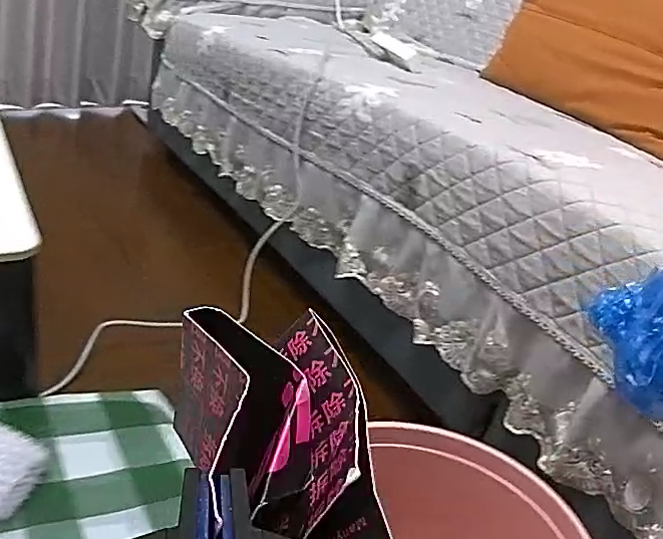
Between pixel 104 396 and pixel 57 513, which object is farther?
pixel 104 396

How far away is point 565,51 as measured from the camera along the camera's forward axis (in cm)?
116.4

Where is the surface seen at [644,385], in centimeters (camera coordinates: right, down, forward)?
(11.6, 3.8, 20.2)

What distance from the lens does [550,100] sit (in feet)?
3.85

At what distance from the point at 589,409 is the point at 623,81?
2.470 ft

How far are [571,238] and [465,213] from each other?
0.15 meters

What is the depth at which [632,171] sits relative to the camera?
811 millimetres

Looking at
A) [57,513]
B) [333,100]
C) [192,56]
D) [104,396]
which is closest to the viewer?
[57,513]

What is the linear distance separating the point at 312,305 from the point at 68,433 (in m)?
0.80

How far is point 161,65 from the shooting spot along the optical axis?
1.56 m

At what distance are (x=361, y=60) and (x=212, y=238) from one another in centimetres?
48.0

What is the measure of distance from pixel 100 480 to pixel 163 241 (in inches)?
38.57

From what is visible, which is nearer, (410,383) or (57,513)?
(57,513)

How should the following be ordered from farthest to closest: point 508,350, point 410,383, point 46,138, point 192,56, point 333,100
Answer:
point 46,138
point 192,56
point 333,100
point 410,383
point 508,350

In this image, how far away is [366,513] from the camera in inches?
4.88

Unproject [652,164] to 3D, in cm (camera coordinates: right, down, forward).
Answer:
(54.3, -18.4, 92.8)

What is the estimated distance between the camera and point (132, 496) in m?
0.28

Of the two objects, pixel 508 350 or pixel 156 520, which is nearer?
pixel 156 520

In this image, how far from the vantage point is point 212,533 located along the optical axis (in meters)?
0.10

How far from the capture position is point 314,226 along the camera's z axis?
100.5cm

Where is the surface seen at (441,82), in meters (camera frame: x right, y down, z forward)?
(0.214, -0.348, 1.111)

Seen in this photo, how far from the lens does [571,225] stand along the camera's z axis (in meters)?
0.61

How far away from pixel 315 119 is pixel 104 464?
773 mm
